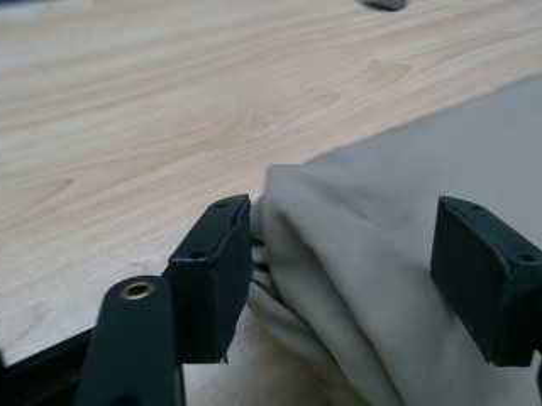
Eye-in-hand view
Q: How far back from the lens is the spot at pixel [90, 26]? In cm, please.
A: about 27.2 centimeters
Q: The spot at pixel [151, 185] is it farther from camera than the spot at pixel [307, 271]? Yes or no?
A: yes
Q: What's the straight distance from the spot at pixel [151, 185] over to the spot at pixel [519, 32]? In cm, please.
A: about 32.4 centimeters
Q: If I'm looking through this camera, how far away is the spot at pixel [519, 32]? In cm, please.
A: about 29.7 centimeters
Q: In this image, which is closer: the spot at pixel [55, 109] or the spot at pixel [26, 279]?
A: the spot at pixel [26, 279]
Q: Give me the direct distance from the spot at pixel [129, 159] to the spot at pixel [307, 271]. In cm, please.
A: about 12.9 centimeters
